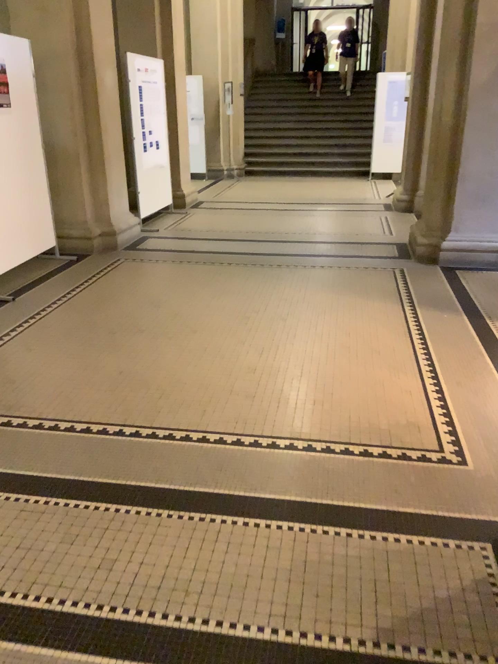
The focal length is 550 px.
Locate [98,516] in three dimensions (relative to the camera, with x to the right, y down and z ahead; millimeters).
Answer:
(-544, 698, 2021)

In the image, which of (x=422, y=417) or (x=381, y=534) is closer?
(x=381, y=534)

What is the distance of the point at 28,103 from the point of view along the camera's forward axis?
15.6ft

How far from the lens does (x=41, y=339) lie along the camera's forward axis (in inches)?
141

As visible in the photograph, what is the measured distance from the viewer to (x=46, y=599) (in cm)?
168

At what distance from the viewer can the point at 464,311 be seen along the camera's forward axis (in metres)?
3.93

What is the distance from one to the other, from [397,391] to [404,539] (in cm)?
108

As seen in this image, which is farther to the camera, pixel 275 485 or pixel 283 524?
pixel 275 485

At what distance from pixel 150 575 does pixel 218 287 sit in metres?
2.95

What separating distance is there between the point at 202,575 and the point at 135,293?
2958mm

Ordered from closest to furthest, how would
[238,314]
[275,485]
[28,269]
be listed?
1. [275,485]
2. [238,314]
3. [28,269]

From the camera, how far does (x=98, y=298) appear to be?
4.32 meters

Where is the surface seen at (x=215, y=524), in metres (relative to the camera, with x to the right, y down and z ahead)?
(-0.12, 0.71, 1.97)

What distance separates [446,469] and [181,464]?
1084 millimetres

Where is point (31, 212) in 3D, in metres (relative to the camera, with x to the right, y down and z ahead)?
(-1.91, -0.99, 4.88)

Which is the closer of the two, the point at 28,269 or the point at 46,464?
the point at 46,464

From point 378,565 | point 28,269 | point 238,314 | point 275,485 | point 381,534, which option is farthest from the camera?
point 28,269

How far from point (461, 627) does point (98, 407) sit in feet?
6.12

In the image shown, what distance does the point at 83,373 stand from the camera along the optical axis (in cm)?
313

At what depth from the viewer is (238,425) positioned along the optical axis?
260cm

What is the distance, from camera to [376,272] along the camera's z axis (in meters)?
4.81

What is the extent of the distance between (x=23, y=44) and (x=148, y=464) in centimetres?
406

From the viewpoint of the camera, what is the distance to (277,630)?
5.13 feet
